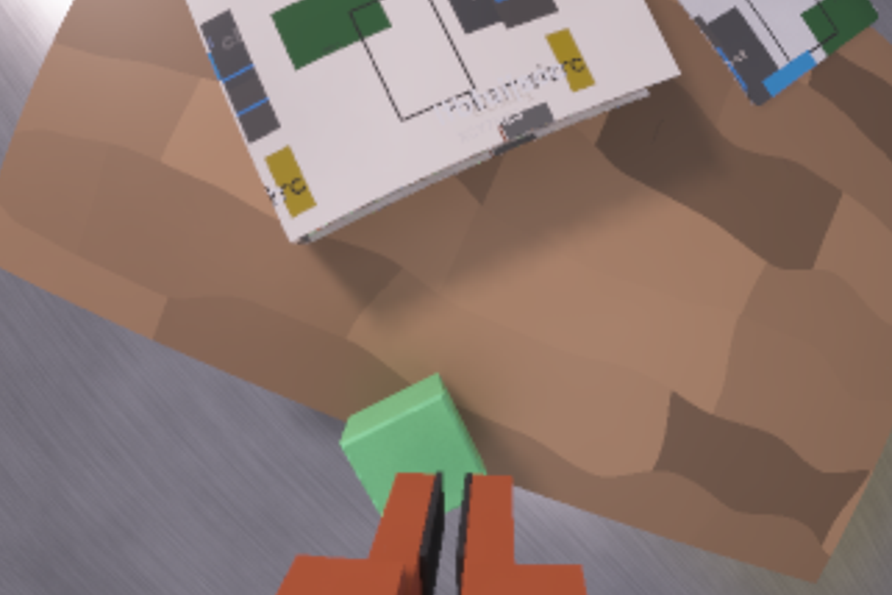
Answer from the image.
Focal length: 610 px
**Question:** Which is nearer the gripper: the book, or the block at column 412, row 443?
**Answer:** The block

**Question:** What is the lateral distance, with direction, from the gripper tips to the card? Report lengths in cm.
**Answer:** Right: 11.1 centimeters

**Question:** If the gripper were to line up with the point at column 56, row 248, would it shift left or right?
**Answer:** Left

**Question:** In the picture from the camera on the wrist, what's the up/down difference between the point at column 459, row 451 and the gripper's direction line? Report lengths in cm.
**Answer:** Up: 0.5 centimeters

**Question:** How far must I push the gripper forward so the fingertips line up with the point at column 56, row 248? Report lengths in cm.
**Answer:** Roughly 3.4 centimeters

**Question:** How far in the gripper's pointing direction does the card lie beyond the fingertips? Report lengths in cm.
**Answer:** Roughly 8.1 centimeters

